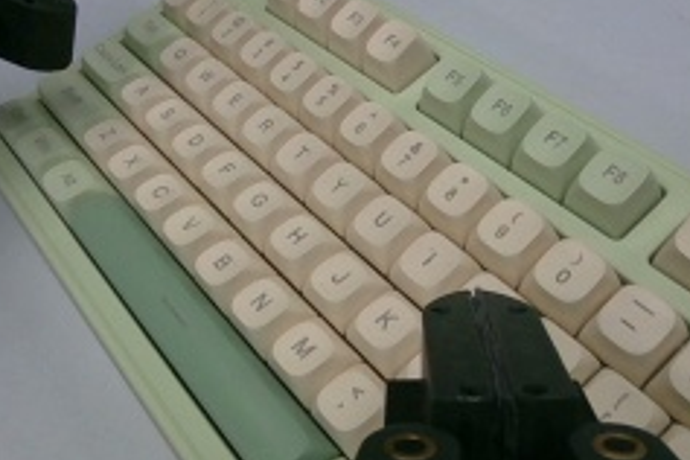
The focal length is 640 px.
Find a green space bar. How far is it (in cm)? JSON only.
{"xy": [272, 432], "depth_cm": 14.5}
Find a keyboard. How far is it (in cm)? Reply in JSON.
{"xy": [283, 170], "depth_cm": 18.6}
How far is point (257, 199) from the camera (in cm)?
18.1
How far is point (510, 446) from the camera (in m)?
0.07
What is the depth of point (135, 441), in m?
0.18
